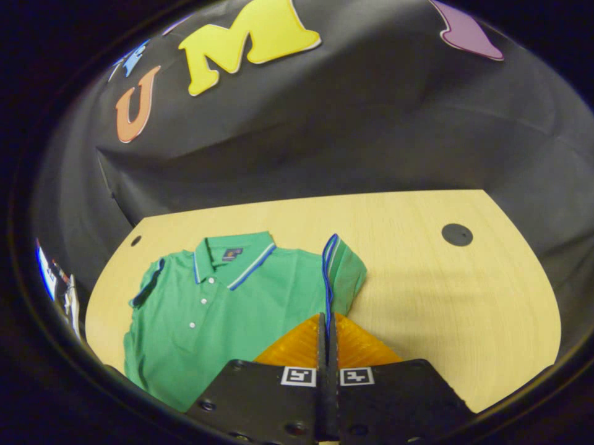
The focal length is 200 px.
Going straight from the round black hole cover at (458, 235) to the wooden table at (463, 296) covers 4.6 inches.
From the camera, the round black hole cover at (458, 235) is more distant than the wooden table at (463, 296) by 2.8 inches.
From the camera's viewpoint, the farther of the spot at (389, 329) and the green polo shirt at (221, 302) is the green polo shirt at (221, 302).
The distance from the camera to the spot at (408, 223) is 10.9 inches.
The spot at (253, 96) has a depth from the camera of 12.1 inches.
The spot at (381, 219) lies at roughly 11.9 inches from the camera.
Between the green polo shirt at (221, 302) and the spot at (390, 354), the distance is 9.2 inches.
